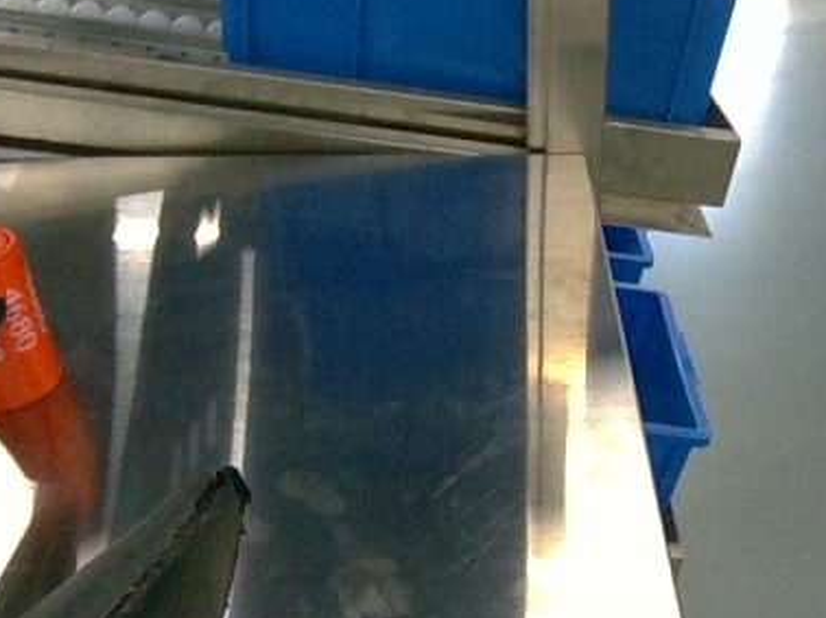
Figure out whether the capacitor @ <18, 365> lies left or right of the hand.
left
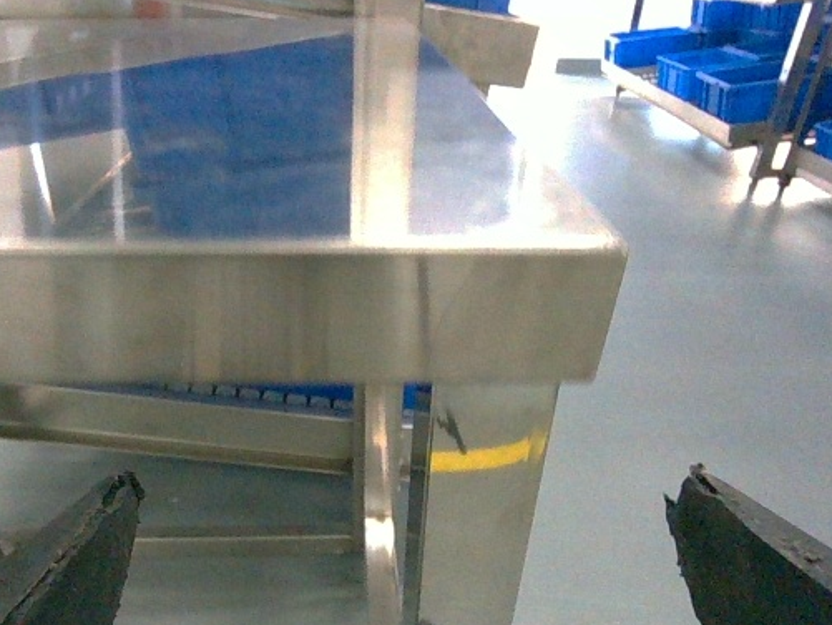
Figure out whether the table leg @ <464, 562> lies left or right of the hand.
right
